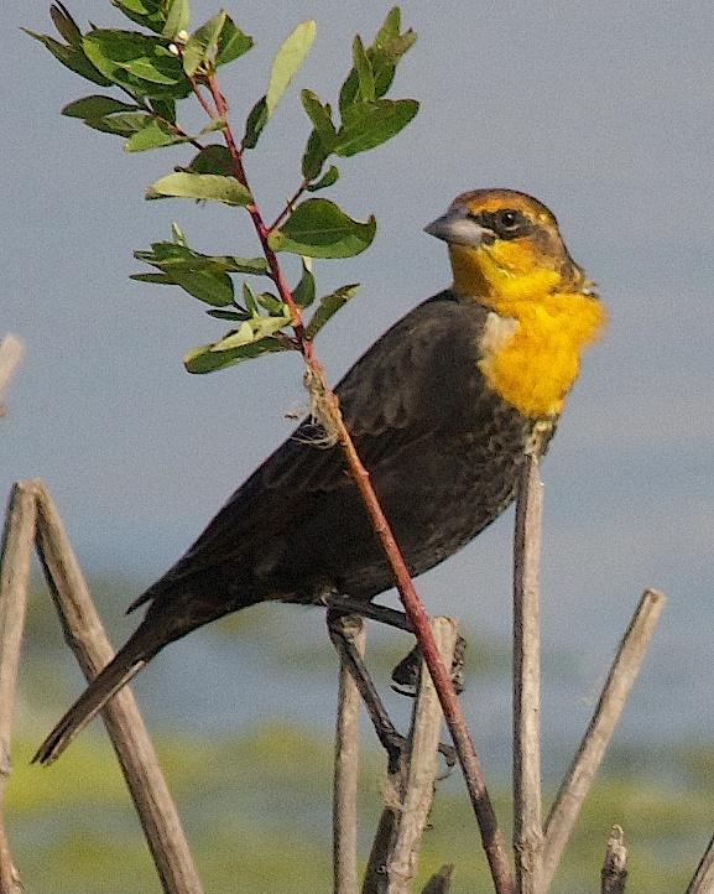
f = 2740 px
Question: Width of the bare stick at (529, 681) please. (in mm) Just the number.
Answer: 8

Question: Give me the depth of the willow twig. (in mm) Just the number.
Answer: 757

